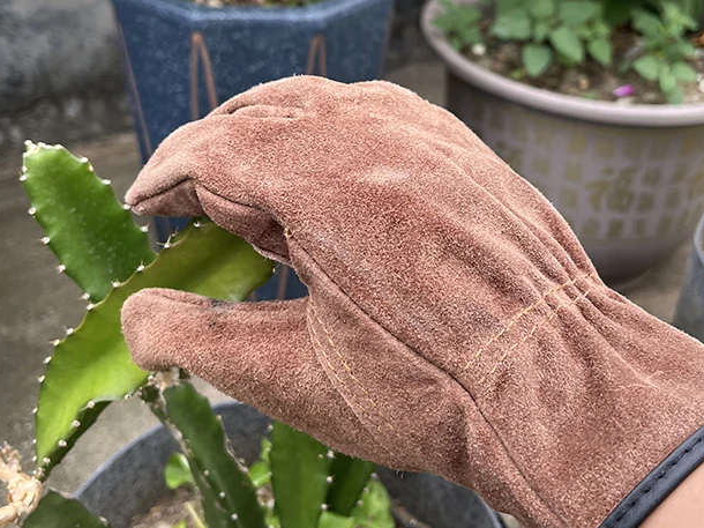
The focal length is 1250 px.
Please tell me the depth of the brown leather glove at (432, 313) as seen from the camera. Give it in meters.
0.456 meters

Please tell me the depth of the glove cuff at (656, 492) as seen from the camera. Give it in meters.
0.450 meters

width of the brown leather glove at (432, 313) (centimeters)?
12.0 centimeters

